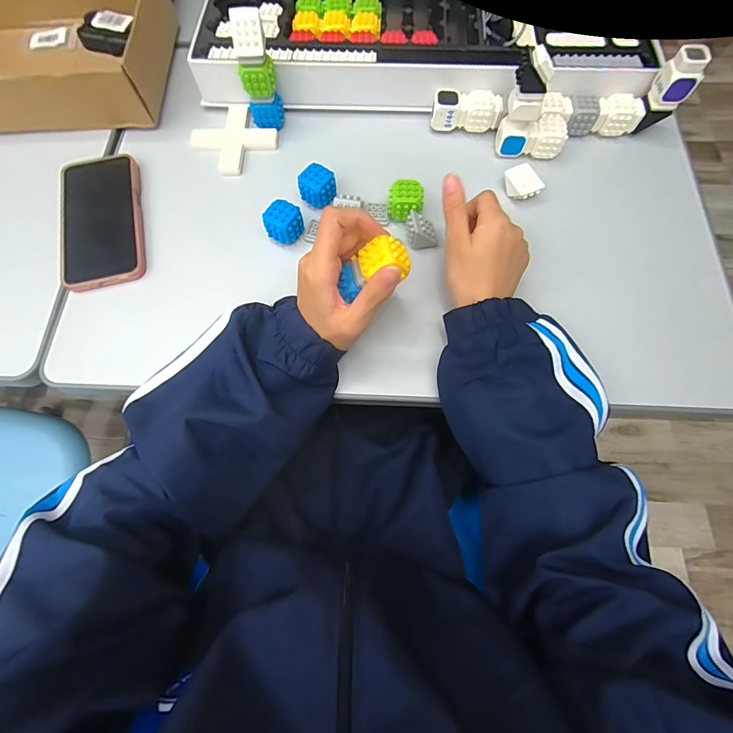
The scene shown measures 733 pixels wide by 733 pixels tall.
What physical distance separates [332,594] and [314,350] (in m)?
0.18

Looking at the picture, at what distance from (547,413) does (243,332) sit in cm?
26.5

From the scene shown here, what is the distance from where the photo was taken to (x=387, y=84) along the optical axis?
44.2 cm

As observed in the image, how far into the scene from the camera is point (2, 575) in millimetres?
239

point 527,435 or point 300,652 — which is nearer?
point 300,652

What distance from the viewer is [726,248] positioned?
116.9 centimetres

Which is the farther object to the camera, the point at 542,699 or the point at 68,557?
the point at 68,557

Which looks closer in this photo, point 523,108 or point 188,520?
point 188,520

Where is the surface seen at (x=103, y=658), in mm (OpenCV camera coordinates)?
(-164, 182, 230)

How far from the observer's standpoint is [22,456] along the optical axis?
2.324 feet

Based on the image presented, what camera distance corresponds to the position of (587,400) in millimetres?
309

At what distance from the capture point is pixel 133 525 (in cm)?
27.9

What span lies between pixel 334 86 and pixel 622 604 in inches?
22.43

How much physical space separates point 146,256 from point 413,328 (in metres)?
0.30

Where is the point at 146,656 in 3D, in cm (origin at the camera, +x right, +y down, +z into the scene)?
(-14.8, 19.5, 24.8)

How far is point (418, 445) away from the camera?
1.359 ft

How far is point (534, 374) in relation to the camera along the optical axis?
30.9 cm

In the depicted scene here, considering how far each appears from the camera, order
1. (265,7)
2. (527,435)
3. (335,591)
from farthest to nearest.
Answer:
(265,7) > (527,435) > (335,591)

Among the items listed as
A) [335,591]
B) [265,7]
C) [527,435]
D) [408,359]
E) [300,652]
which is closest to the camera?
[300,652]

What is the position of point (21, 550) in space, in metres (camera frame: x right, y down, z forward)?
(-0.232, 0.124, 0.248)

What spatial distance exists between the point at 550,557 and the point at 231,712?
0.22 metres

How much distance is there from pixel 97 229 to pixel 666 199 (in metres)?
0.63

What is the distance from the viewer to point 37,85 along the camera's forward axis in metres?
0.41
